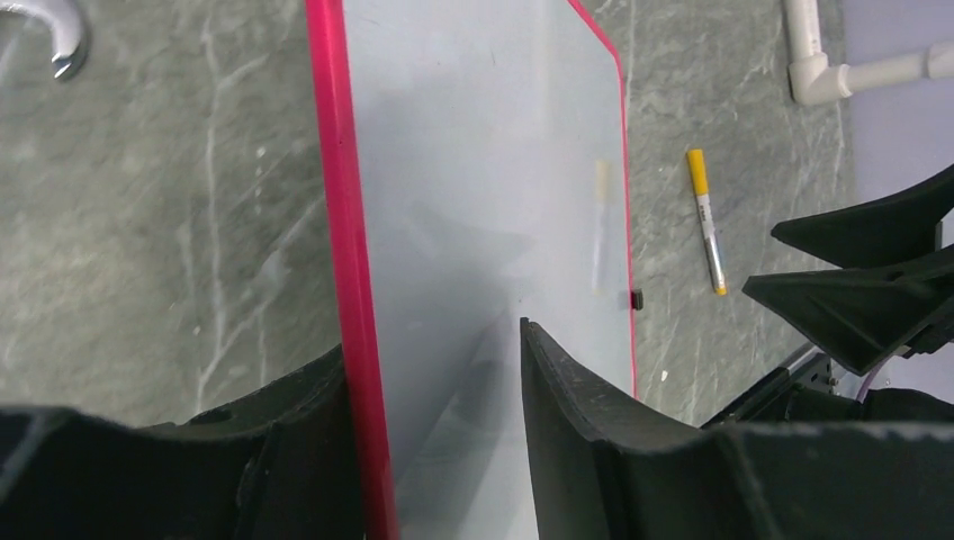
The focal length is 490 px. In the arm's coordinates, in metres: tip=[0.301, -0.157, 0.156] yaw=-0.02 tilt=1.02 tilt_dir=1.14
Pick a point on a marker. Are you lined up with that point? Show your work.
Marker: pixel (696, 160)
Going straight down, the gripper lands at: (455, 330)
Offset right in the image ~ 0.322 m
Offset up in the image ~ 0.122 m
Image right, in the arm's axes = (cos(yaw), sin(yaw)) = (cos(-0.02), sin(-0.02)) = (1.000, -0.020)
Image up, in the arm's axes = (-sin(yaw), cos(yaw)) = (0.020, 1.000)
Move = offset right * image right + offset up * image up = 0.322 * (1.000, -0.020) + 0.122 * (0.020, 1.000) = (0.324, 0.116) m
New position = tip + move = (0.301, -0.157) + (0.324, 0.116) = (0.625, -0.041) m
Distance to move = sqrt(0.324**2 + 0.116**2) = 0.344 m
Lined up (within 0.02 m)? 0.344 >= 0.02, so no
